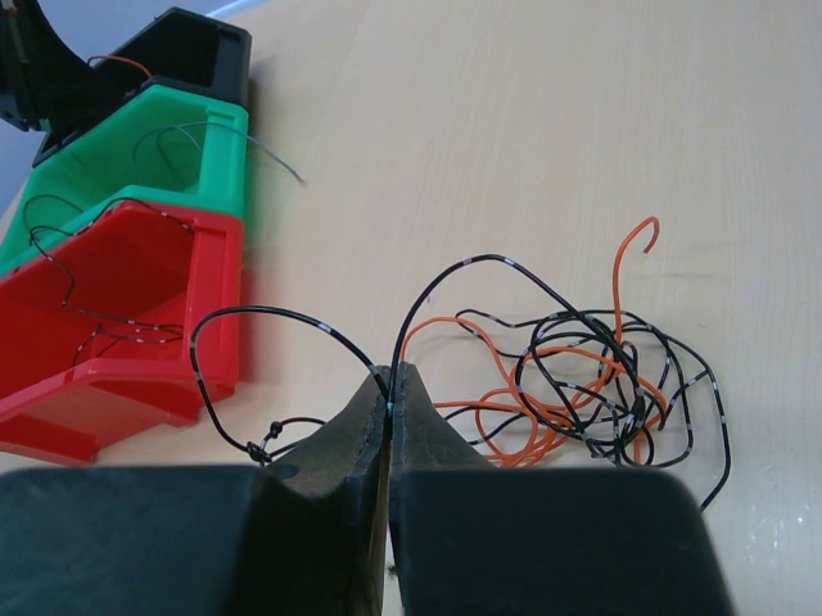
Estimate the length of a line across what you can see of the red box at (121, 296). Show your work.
Physical size ≈ 14.7 cm
Edge pixels: (121, 204), (121, 439)
Apparent size = 439 - 204 = 235 px
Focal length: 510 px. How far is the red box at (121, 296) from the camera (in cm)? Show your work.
Depth = focal length * physical size / apparent size = 510 * 14.7 / 235 = 31.9 cm
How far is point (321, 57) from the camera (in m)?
0.439
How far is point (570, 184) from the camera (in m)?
0.259
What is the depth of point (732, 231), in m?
0.211
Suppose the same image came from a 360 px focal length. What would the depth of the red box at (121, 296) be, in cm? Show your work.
Depth = focal length * physical size / apparent size = 360 * 14.7 / 235 = 22.5 cm
